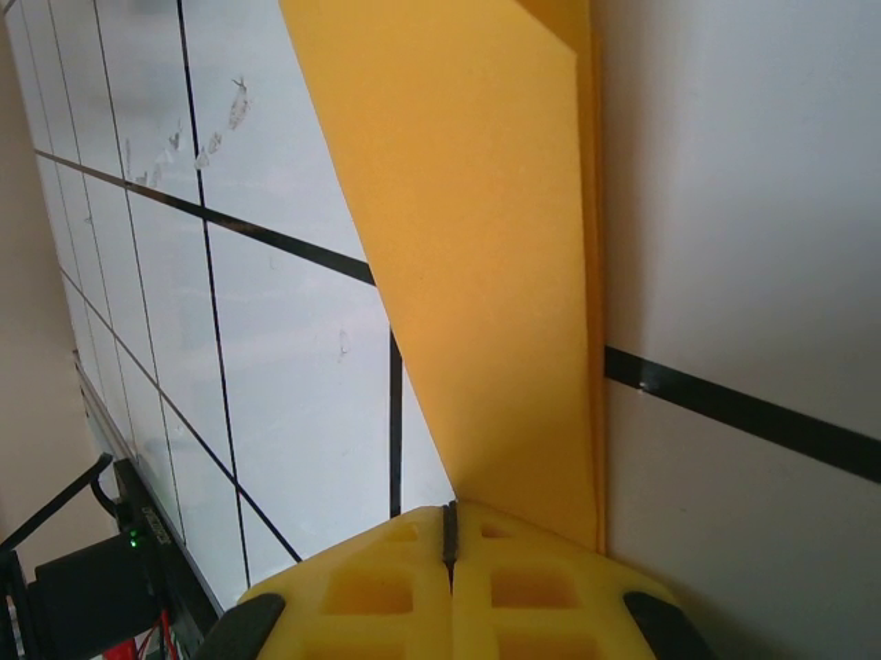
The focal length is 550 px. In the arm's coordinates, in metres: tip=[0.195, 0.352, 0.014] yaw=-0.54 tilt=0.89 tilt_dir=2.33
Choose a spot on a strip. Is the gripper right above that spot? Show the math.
Strip: at (821, 440)
Spot straight below the gripper: (473, 525)
Error right in the picture ≈ 0.049 m
Error up in the picture ≈ 0.033 m
Picture right, in the arm's axes = (cos(yaw), sin(yaw)) = (cos(-0.54), sin(-0.54)) = (0.858, -0.514)
Picture up, in the arm's axes = (-sin(yaw), cos(yaw)) = (0.514, 0.858)
Move = error right × picture right + error up × picture up = 0.049 × (0.858, -0.514) + 0.033 × (0.514, 0.858) = (0.059, 0.003) m
Target = tip + move = (0.195, 0.352) + (0.059, 0.003) = (0.254, 0.355) m
Distance to move = √(0.059² + 0.003²) = 0.059 m
Lined up (within 0.02 m)? 0.059 ≥ 0.02, so no
